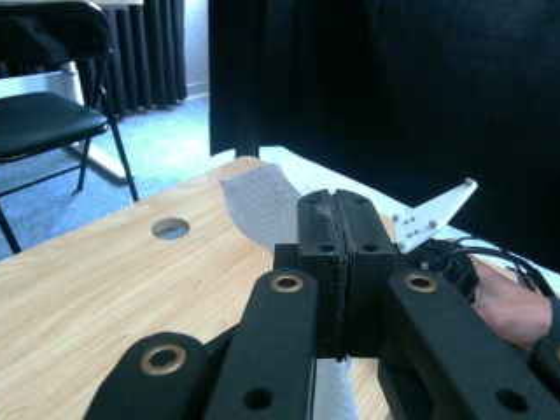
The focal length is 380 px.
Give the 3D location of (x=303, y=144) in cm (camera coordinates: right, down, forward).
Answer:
(10.6, -28.9, 167.6)

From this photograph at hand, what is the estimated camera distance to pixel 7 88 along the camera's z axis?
169.2 centimetres

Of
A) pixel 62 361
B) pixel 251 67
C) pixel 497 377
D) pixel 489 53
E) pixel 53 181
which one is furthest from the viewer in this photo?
pixel 53 181

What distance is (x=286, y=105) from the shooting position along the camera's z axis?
1.639 metres

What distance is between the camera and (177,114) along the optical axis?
2438 millimetres

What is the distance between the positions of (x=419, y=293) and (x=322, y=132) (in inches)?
61.11

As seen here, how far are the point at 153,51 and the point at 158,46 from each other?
0.045m

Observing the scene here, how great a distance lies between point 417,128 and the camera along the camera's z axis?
1296mm

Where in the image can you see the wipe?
(263,205)

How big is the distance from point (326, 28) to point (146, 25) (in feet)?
4.095

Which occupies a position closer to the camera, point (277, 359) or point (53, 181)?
point (277, 359)

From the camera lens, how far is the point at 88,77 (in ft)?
6.137

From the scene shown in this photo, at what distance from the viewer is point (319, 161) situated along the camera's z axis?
64.86 inches

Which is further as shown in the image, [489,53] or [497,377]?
[489,53]

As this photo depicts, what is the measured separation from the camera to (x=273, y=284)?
0.242ft

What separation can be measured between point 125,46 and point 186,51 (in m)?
0.467

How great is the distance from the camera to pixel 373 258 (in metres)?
0.079

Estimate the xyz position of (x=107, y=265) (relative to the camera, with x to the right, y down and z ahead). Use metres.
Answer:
(-0.201, 0.065, 0.453)
